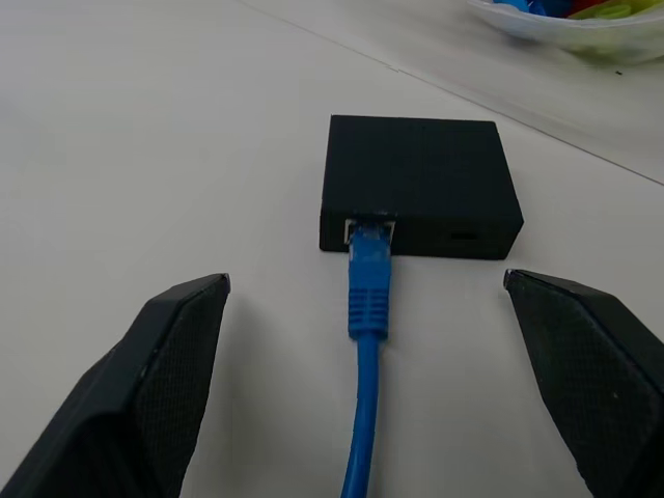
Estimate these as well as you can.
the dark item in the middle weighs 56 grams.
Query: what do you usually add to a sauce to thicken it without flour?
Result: cornstarch mixed with cold water
Query: Report the depth value at the surface at (413, 404). I need it in mm.
Result: 93 mm
Query: please estimate depth for the small matte black square box at (417, 186)
I need it in mm.
Result: 116 mm
Query: Camera-to-surface at (333, 350) range (mm)?
Result: 103 mm
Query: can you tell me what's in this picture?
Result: a blue network cable is plugged into a small black box on a white surface, with two dark gripper fingers on either side and part of a bowl of colorful things at the top right.
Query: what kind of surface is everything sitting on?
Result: a plain white surface
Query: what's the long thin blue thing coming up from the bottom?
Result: it's a network cable with a plug on the end.
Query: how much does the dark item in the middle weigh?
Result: 56 grams
